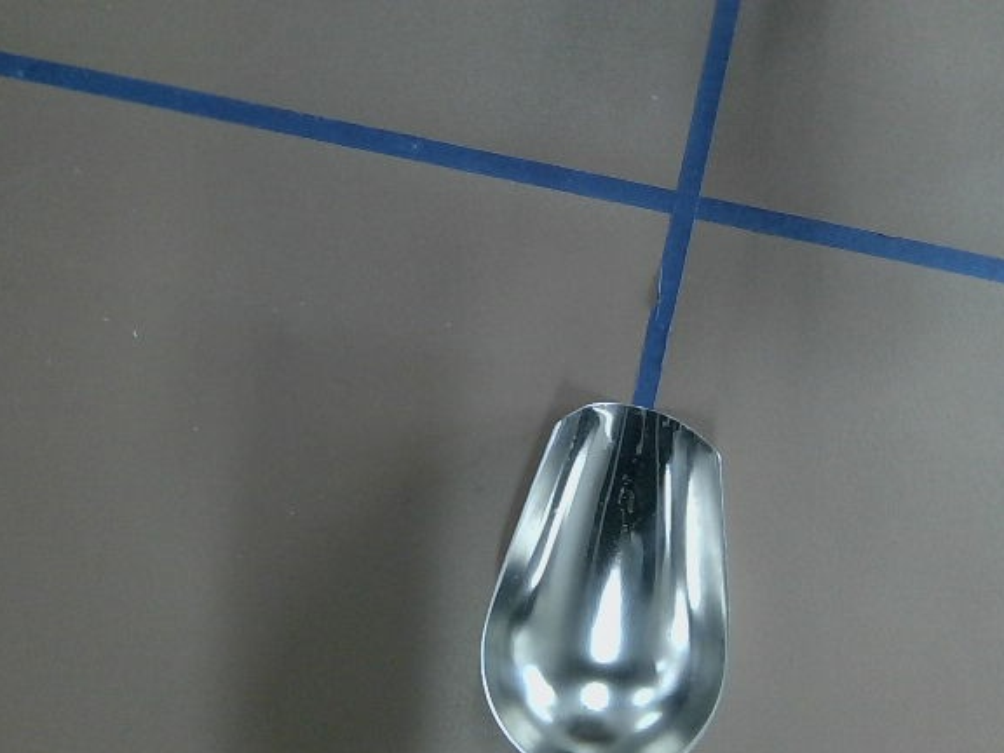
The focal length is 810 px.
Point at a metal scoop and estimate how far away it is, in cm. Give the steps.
Location: (603, 640)
Endpoints: (487, 619), (725, 619)
Apparent size = 725 − 487 = 238 px
Physical size ≈ 9.8 cm
Depth = focal length × physical size / apparent size = 810 × 9.8 / 238 = 33.4 cm
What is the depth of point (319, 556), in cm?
35.1
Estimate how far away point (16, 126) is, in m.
0.34
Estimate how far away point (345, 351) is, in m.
0.35
